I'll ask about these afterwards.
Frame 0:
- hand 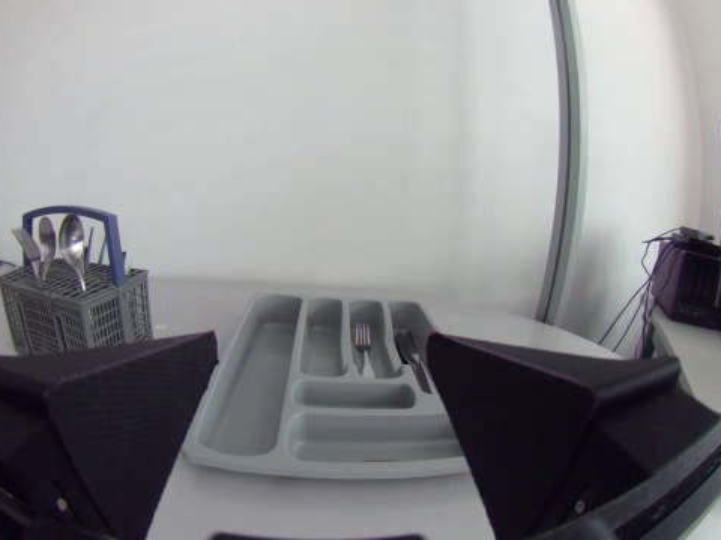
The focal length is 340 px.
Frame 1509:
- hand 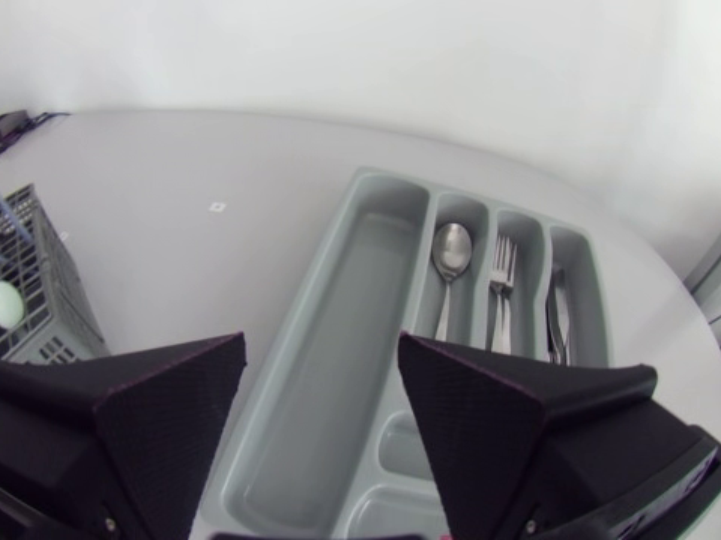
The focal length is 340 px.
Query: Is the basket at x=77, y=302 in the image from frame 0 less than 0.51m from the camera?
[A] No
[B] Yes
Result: [B]
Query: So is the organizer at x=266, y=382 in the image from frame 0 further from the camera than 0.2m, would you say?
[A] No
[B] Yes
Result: [B]
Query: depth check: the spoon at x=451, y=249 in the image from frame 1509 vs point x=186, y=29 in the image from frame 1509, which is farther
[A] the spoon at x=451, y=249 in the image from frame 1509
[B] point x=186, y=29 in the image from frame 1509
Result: [B]
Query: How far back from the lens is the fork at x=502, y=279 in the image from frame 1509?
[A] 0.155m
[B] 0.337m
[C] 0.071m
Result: [B]
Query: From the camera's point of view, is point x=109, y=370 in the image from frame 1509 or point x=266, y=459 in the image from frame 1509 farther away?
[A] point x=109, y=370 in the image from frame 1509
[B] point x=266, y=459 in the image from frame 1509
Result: [B]
